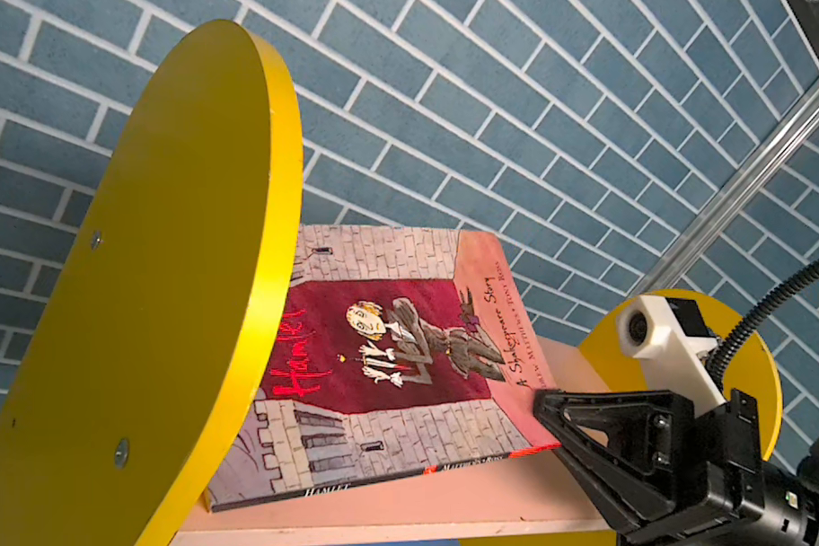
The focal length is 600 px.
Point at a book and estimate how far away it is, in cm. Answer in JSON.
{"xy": [409, 367], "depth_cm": 30.4}
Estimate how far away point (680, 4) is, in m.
0.69
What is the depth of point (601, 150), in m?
0.79
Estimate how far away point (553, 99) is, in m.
0.70
